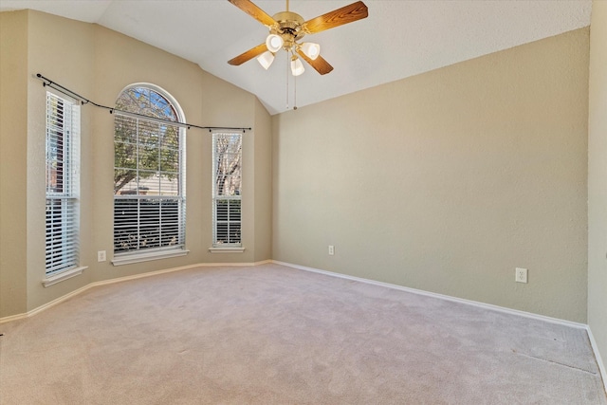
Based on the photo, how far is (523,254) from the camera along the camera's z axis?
9.03 feet

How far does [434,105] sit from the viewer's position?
3.28 m

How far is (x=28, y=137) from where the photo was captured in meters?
2.74

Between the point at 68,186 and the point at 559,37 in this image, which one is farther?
the point at 68,186

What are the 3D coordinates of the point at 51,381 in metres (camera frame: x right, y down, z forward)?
(-1.44, 1.03, 1.74)

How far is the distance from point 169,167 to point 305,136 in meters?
2.04

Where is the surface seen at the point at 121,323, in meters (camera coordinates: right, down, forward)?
(-1.52, 1.02, 2.54)

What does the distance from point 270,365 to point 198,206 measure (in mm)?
3195

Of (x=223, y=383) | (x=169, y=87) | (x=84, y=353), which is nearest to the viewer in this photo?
(x=223, y=383)

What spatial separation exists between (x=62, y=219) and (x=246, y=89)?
2939 millimetres

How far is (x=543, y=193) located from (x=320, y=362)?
94.0 inches

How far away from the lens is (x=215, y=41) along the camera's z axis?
3.87 meters

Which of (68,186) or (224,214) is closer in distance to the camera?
(68,186)

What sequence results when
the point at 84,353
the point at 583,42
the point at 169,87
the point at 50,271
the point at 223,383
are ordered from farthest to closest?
1. the point at 169,87
2. the point at 50,271
3. the point at 583,42
4. the point at 84,353
5. the point at 223,383

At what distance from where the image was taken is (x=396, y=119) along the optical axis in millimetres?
3568

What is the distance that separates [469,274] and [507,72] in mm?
1951

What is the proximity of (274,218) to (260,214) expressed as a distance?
254 mm

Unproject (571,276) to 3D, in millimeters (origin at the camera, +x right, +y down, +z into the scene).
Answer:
(2236, 617, 2537)

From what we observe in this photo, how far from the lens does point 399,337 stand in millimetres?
2322

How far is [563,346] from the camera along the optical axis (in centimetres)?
217

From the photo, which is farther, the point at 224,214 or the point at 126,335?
the point at 224,214

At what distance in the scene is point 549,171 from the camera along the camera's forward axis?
263cm

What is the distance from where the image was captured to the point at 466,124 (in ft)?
10.1
